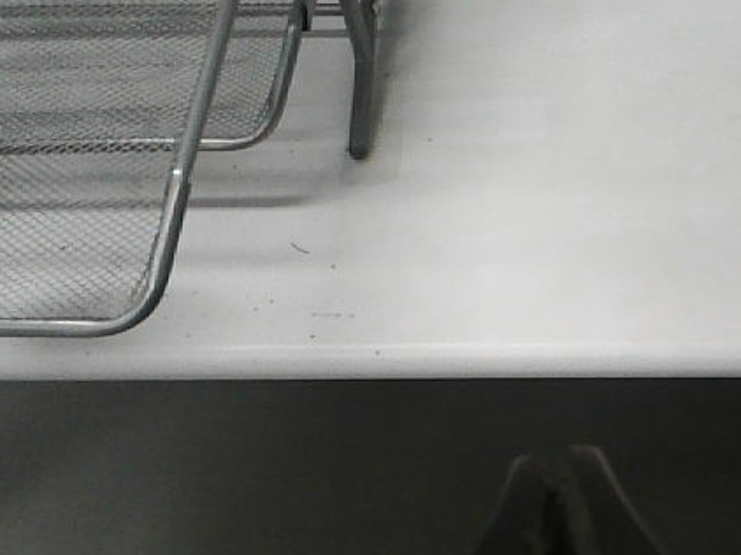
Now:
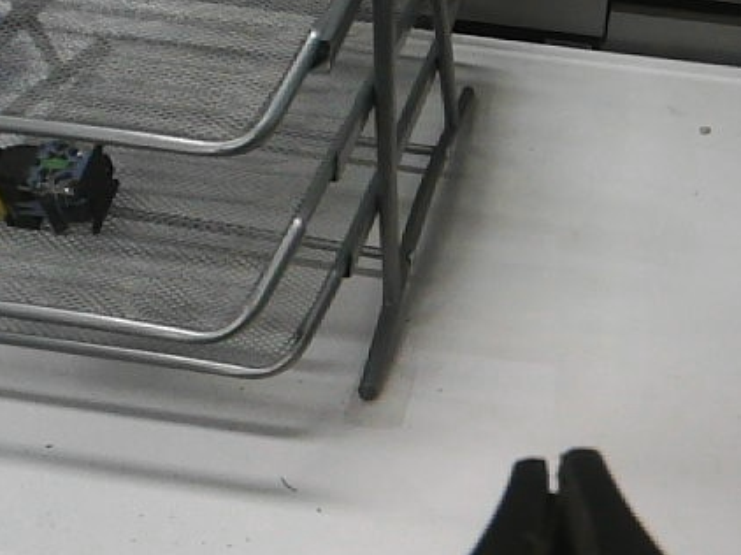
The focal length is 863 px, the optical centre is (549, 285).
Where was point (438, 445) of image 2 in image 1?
[436, 191]
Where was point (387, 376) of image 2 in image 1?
[374, 134]
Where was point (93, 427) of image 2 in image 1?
[100, 224]
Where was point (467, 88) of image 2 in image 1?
out of view
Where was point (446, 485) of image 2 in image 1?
[451, 227]
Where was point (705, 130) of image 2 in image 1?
out of view
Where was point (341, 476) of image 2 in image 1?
[348, 234]
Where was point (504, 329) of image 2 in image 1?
[485, 69]
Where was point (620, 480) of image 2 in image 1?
[620, 196]
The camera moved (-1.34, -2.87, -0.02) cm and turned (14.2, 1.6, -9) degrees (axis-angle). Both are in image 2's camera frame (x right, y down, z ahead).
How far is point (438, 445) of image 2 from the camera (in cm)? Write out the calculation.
In image 1: (436, 191)
Lens distortion: small
Without the rotation = (436, 191) rotated by (-14.2, -1.6, 9) degrees = (411, 387)
Shift in y = 387 − 445 = -58 px
Pixels from centre = 387 − 285 = 102 px
Depth = (focal length × move down − pixels from centre × move ahead) ÷ shift = (863 × (-2.87) − 102 × (-0.02)) ÷ (-58) = (-2476.81 − (-2.04)) ÷ (-58) = -2474.77 ÷ (-58) = 42.7 cm
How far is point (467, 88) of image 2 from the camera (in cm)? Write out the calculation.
In image 1: out of view, so can't triangulate
Estimated depth ≈ 63.4 cm
